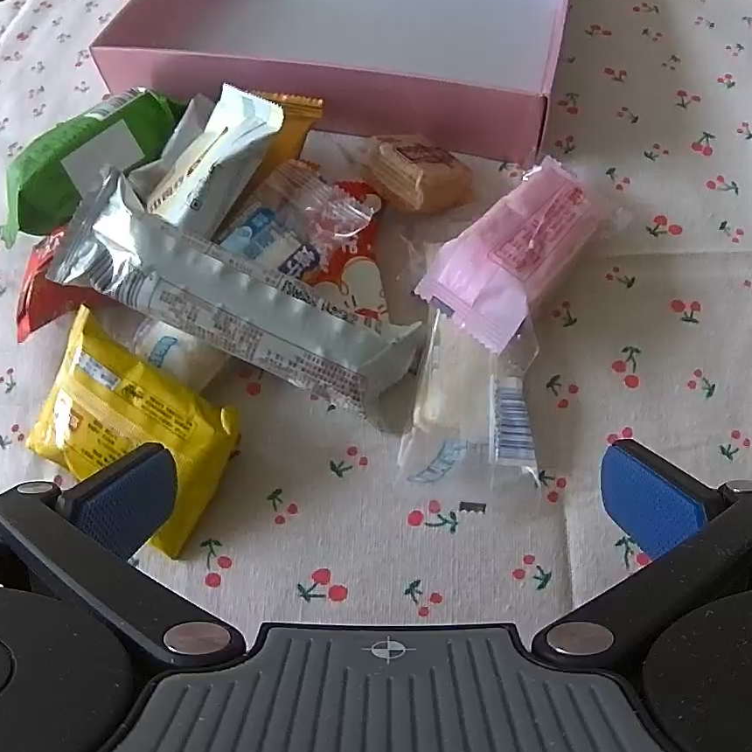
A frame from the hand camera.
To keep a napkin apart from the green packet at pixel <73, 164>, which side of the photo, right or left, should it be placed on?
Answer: right
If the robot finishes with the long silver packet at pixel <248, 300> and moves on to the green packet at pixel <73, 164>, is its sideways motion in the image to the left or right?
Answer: left
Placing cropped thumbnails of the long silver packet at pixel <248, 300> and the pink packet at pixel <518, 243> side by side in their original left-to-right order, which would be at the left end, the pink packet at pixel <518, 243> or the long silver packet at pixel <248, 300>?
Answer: the long silver packet
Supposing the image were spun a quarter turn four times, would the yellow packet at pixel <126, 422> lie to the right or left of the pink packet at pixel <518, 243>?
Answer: left
